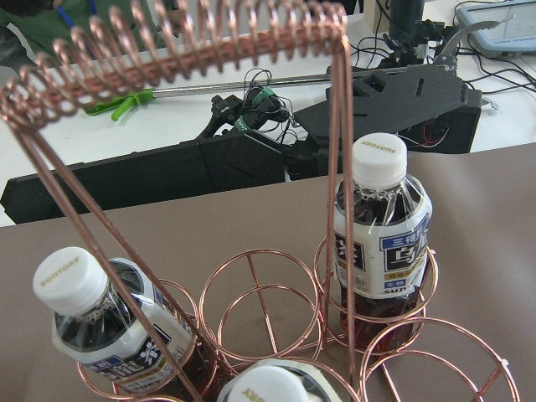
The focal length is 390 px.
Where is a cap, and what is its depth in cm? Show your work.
Pixel: (69, 280)
Opposite edges: (46, 257), (94, 305)
Apparent size = √((94 - 46)² + (305 - 257)²) = 68 px
Actual size ≈ 3.4 cm
Depth = focal length · actual size / apparent size = 390 · 3.4 / 68 = 19.5 cm
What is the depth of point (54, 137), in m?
0.85
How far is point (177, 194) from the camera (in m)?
0.57
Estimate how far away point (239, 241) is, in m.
0.46
